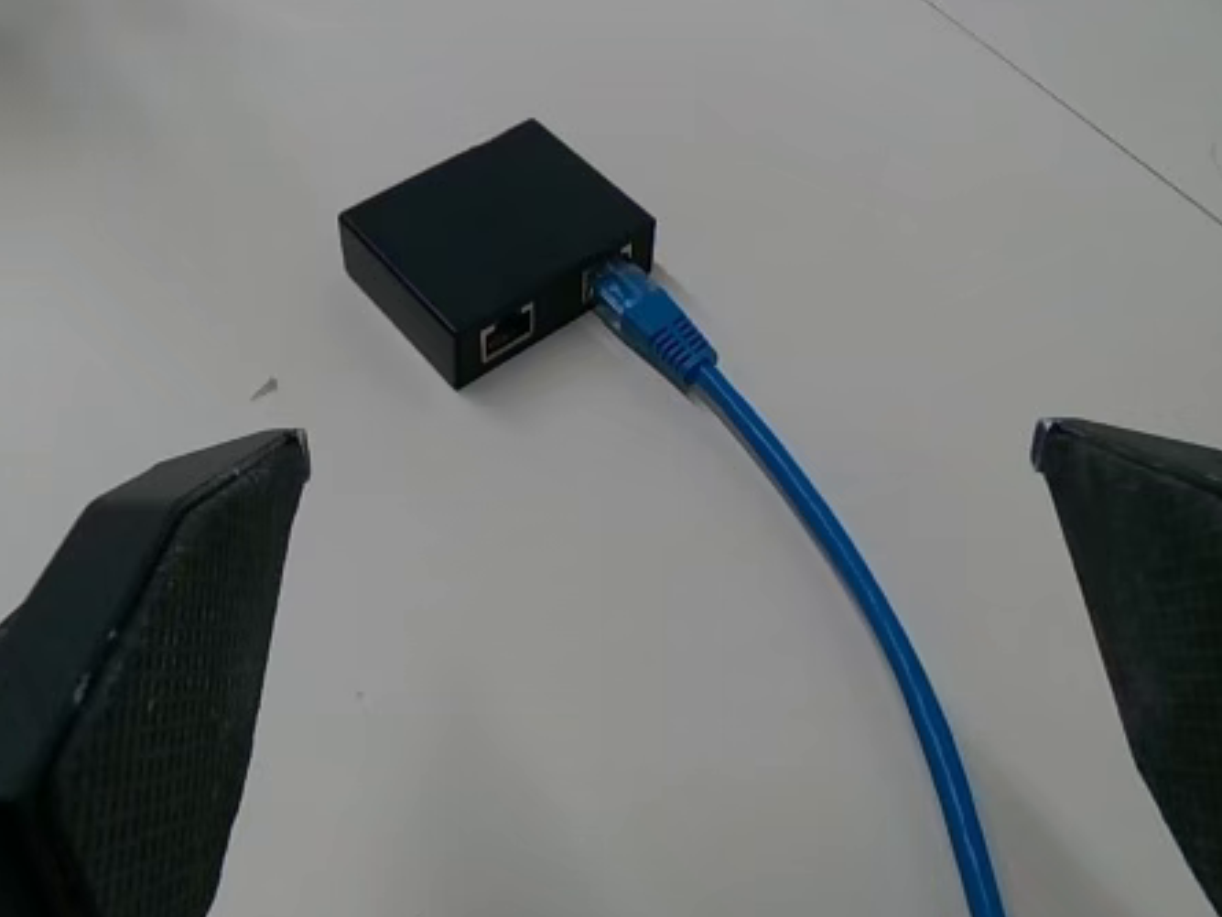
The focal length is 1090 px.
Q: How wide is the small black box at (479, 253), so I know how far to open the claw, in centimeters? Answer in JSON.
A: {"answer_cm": 5.6}
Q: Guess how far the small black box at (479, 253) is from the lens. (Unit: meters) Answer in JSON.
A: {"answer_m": 0.225}
